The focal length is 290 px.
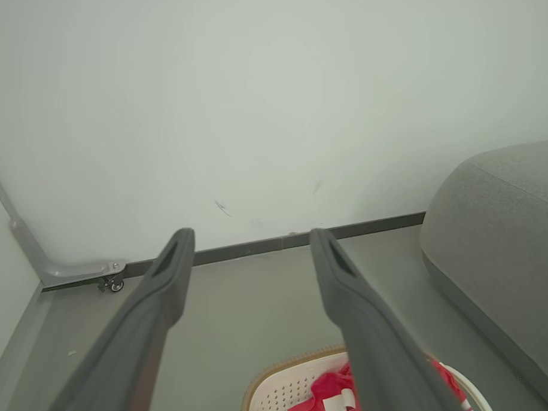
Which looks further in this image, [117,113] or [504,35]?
[504,35]

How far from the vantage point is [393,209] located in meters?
0.920

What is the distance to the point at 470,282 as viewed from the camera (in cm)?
55.4

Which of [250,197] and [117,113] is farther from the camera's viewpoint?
[250,197]

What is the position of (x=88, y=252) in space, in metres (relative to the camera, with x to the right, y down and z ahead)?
(-0.500, 0.127, 0.739)

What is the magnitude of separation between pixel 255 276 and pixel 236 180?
0.269m

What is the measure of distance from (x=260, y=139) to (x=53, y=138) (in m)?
0.462

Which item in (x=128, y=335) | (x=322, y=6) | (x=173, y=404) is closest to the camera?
(x=128, y=335)

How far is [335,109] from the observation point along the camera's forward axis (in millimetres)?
716

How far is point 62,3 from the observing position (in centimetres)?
50.1

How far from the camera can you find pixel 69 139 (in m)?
0.608

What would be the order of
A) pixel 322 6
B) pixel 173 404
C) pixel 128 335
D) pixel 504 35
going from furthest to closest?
pixel 504 35 > pixel 322 6 > pixel 173 404 > pixel 128 335

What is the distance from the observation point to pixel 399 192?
0.891m

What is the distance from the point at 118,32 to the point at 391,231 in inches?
35.33

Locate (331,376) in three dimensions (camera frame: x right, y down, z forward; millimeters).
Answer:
(90, 268, 443)

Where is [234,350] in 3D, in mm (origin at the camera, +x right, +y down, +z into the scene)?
(-86, 314, 604)

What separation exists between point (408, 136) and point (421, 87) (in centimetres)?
12.4

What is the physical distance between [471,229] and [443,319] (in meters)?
0.247

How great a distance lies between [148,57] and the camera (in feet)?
1.886

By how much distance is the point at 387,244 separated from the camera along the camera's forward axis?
0.893m

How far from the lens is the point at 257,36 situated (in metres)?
0.602

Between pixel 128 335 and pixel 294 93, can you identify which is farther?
pixel 294 93

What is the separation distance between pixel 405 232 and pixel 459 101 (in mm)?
402
